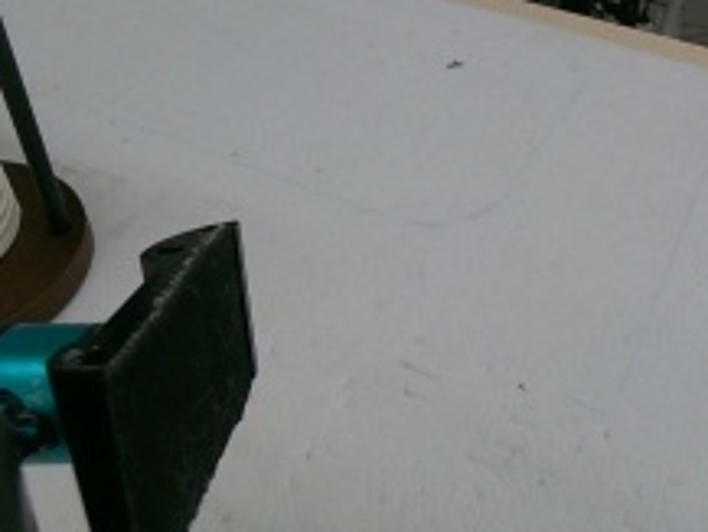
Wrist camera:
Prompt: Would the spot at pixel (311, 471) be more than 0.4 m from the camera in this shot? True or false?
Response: false

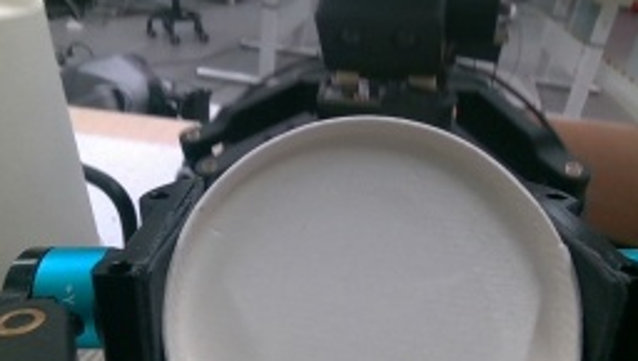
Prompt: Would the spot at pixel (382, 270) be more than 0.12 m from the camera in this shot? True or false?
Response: false

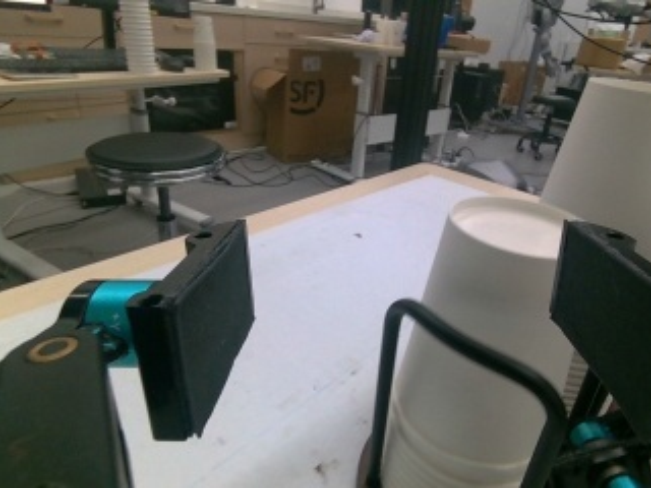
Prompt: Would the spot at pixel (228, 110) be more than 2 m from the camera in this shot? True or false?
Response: true

